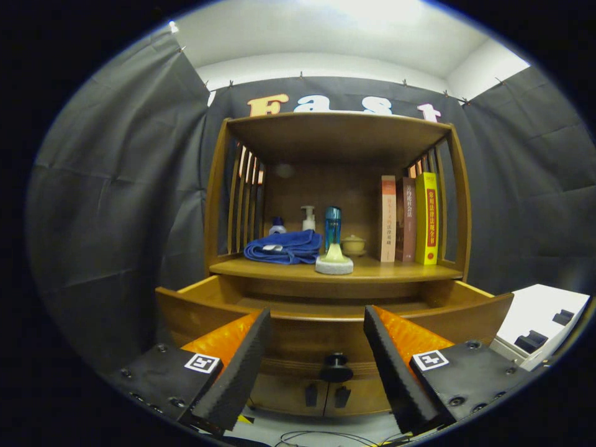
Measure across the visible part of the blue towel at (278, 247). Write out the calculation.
Actual span ≈ 20.0 cm
Opposite edges: (244, 248), (319, 246)
Apparent span = √((319 − 244)² + (248 − 246)²) = 75 px
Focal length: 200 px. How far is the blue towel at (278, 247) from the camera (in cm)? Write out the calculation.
Depth = focal length × actual span ÷ apparent span = 200 × 20.0 ÷ 75 = 53.3 cm
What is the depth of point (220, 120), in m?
1.17
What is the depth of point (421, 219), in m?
0.52
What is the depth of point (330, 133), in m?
0.50
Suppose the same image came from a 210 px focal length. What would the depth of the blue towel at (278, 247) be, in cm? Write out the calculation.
Depth = focal length × actual span ÷ apparent span = 210 × 20.0 ÷ 75 = 56.0 cm
